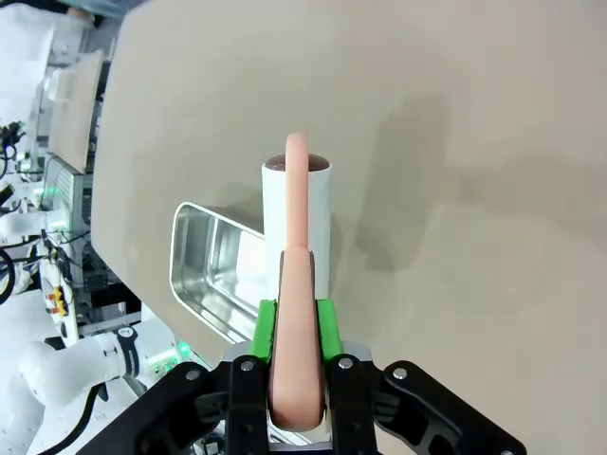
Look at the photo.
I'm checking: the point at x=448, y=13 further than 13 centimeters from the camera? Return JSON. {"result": true}
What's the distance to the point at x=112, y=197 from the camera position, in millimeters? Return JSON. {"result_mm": 656}
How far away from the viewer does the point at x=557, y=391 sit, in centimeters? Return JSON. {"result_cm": 20.4}
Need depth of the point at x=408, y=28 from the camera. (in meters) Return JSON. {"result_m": 0.260}
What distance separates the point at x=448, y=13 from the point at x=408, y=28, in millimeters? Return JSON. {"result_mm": 40}
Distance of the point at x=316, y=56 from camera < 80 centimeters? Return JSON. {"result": true}
